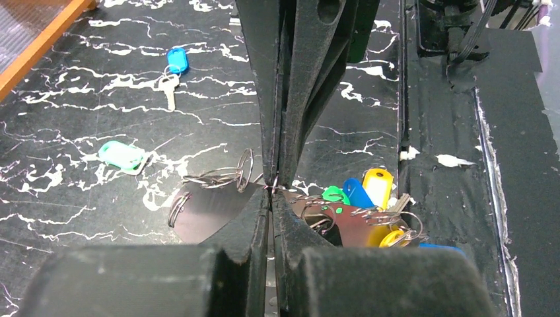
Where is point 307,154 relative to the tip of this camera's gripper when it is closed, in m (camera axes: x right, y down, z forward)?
(0.032, -0.024, 0.110)

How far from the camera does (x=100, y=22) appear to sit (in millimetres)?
405

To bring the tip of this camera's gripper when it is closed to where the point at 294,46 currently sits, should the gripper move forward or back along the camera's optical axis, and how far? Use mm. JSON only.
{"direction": "back", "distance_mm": 40}

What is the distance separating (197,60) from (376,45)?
20.9 centimetres

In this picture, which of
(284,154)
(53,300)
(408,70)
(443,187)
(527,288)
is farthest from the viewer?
(408,70)

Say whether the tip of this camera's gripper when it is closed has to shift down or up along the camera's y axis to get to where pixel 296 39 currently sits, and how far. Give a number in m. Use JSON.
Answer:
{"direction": "up", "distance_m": 0.064}

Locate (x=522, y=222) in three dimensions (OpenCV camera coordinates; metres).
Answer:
(0.184, 0.045, 0.210)

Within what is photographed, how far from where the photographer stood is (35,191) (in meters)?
0.269

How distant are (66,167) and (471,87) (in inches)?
16.11

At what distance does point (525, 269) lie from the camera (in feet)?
0.639

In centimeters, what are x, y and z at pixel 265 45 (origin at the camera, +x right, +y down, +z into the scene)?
(-0.4, -4.6, 11.3)

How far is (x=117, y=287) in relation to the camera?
30 mm

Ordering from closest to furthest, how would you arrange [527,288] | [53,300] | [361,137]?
[53,300] < [527,288] < [361,137]

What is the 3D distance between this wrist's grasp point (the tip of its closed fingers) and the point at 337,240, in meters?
0.055

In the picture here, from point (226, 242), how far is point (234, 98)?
24.3 cm

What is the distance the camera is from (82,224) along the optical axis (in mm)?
247

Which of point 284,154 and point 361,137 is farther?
point 361,137

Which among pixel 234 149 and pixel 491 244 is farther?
pixel 234 149

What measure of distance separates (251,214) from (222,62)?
272 millimetres

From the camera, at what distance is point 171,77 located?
1.074ft

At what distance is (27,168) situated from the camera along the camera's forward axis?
28.5 cm

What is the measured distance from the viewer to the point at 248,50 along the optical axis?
0.379ft

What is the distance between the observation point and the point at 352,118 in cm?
27.5

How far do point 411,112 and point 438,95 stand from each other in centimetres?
3.7

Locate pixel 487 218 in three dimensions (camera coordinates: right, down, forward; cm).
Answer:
(16.4, 4.4, 21.8)

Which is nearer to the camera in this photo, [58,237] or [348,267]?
[348,267]

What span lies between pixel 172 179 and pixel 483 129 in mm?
284
